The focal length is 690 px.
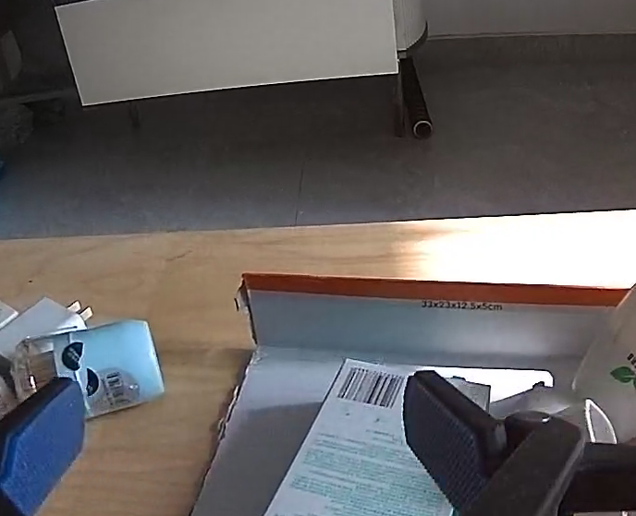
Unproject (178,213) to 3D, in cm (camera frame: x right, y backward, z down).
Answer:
(-25.4, -124.5, -8.1)

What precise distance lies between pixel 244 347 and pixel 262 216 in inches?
33.06

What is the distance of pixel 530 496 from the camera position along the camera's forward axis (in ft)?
0.250

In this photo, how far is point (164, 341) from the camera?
38.9cm

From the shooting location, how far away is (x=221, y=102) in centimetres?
159.1

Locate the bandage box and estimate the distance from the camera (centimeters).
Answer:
(360, 471), 26.3 centimeters

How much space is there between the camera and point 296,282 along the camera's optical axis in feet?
1.126

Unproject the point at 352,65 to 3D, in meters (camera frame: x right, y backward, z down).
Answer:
(0.064, -1.173, -0.335)

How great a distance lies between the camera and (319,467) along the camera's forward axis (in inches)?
10.52

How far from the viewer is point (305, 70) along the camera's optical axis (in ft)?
3.882

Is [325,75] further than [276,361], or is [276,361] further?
[325,75]

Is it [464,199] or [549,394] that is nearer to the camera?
[549,394]

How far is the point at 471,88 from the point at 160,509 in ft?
4.528

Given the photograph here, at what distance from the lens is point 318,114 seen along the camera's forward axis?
1.489 meters

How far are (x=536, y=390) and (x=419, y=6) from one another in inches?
45.21

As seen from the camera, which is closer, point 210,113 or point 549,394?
point 549,394

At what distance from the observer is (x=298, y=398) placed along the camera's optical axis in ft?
1.109

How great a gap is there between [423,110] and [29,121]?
948 mm
